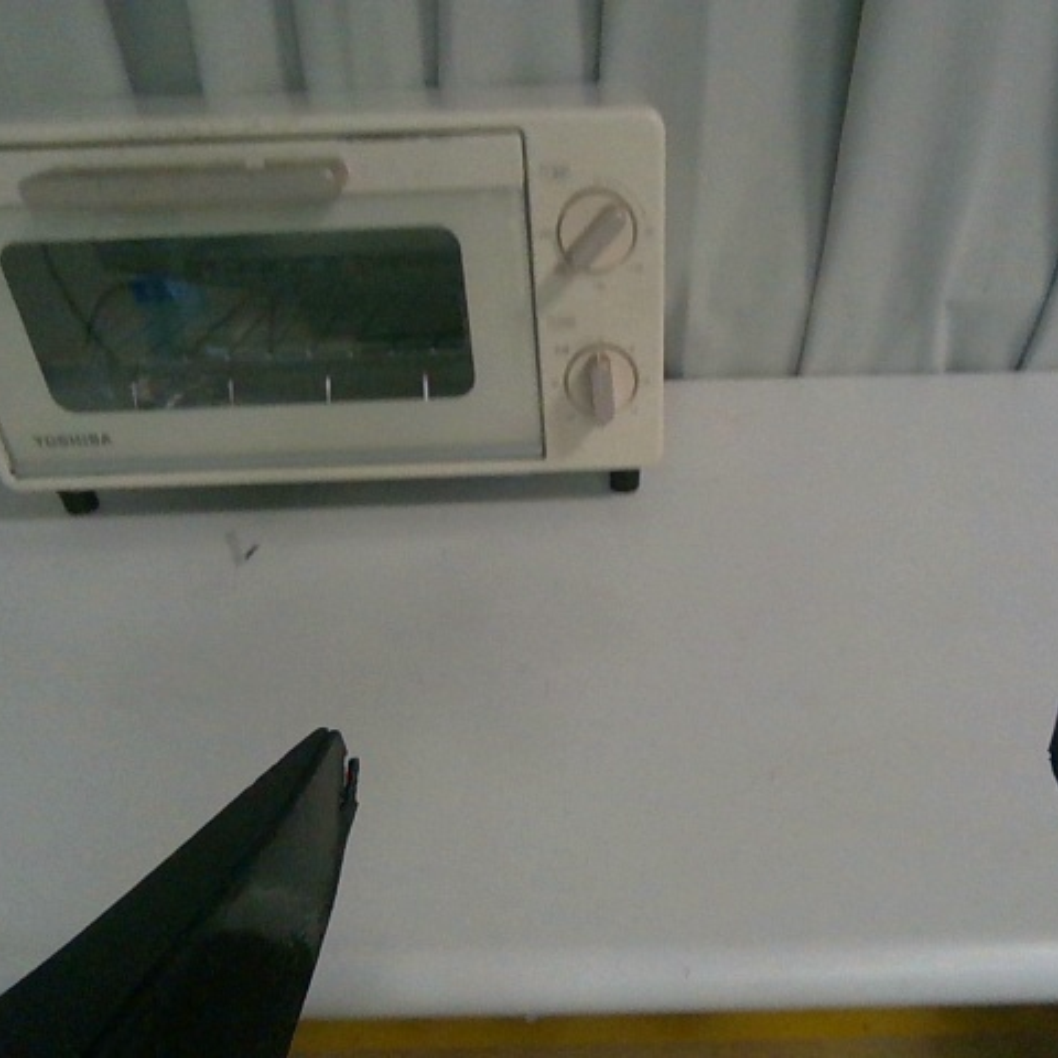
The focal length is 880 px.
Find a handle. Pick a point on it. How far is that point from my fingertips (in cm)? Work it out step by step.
Where the fingertips would meet: at (662, 736), depth ~ 10.0 cm
Handle: at (300, 181), depth ~ 43.8 cm
Ahead = object depth - fingertip depth = 43.8 - 10.0 = 33.8 cm
Right of the fingertips ~ -15.5 cm
Down from the fingertips ~ -20.2 cm
Total distance = sqrt(ahead**2 + right**2 + down**2) = sqrt(33.8**2 + (-15.5)**2 + (-20.2)**2) = 42.3 cm
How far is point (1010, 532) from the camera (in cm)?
56.2
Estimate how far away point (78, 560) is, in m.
0.513
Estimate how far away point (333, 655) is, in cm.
43.8
